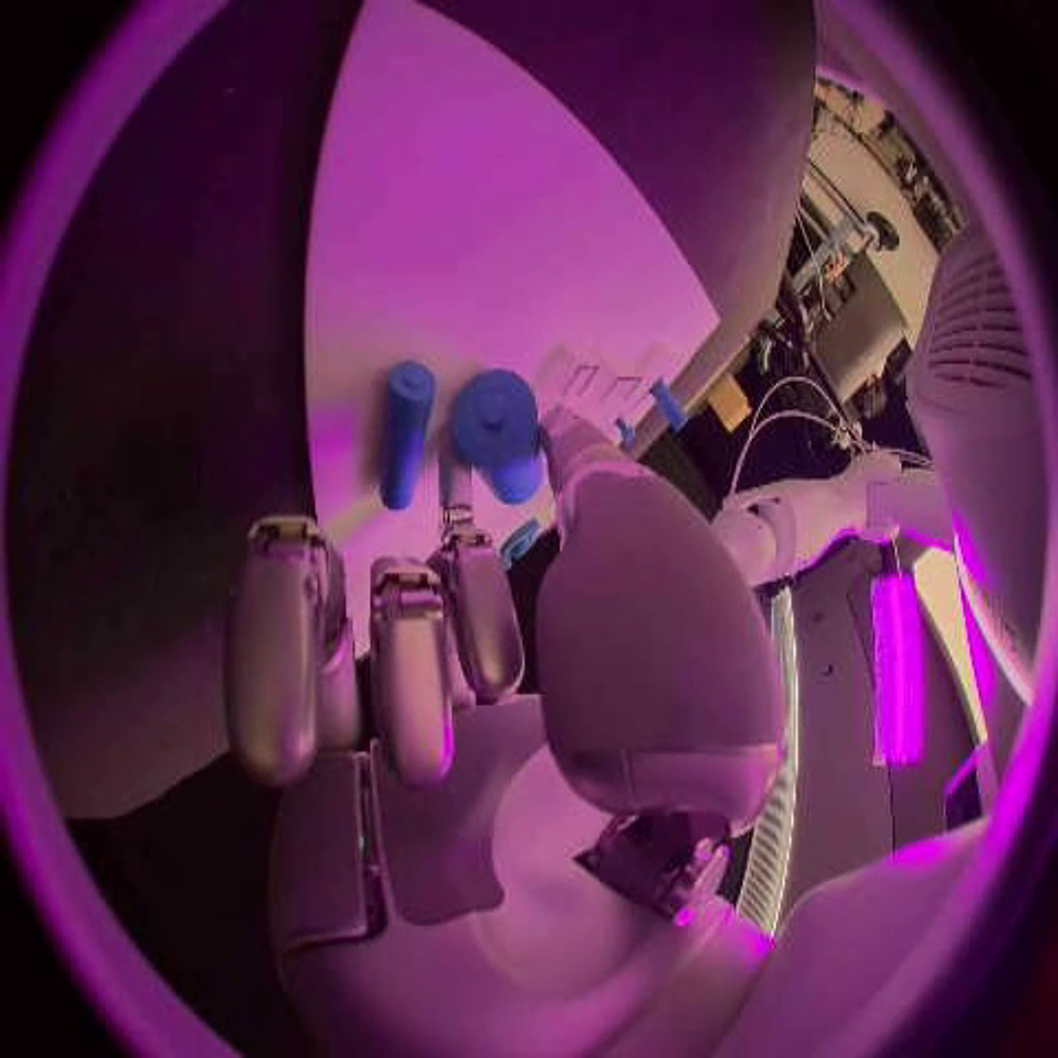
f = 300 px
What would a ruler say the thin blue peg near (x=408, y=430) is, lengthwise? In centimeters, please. Somewhere around 5 centimeters.
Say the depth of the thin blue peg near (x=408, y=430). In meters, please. I'd estimate 0.08 meters.
